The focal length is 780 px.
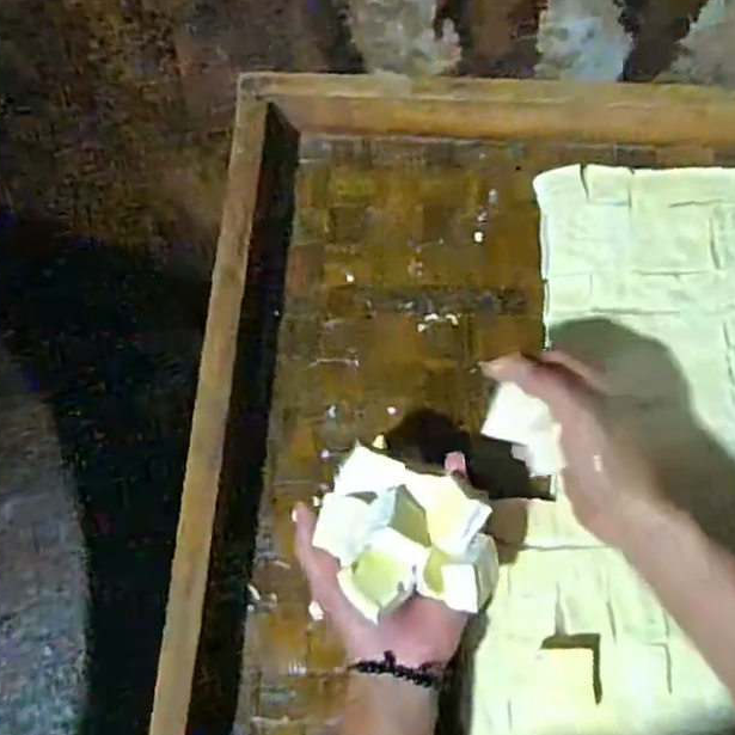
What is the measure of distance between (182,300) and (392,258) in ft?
0.57

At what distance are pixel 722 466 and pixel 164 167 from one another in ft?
1.46

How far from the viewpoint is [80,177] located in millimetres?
490

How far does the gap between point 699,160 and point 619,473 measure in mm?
372

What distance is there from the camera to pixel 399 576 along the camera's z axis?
460 millimetres

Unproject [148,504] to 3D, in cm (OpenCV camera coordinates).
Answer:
(-13.8, 8.8, 51.1)

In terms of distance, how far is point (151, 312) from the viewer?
1.741 feet

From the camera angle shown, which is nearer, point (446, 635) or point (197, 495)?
point (446, 635)

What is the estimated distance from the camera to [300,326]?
2.012ft

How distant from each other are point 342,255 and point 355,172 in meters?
0.08

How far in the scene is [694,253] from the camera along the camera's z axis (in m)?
0.61

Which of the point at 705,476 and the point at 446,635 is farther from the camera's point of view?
the point at 705,476

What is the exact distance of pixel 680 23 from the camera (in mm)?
904

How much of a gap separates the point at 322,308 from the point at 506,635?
27.9 cm

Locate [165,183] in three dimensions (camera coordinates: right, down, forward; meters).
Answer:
(-0.136, -0.126, 0.543)

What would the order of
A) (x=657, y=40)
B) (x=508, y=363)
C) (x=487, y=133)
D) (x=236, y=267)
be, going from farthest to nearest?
(x=657, y=40), (x=487, y=133), (x=236, y=267), (x=508, y=363)

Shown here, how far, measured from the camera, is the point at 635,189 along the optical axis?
0.63 m

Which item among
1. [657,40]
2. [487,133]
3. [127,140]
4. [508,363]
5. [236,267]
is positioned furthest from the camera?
[657,40]

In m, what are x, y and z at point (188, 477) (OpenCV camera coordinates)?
(-0.118, 0.073, 0.532)

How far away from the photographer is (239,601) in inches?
21.23

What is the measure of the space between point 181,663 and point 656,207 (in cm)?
49.1

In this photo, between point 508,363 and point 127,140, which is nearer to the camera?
point 508,363

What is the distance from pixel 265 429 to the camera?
1.920 ft
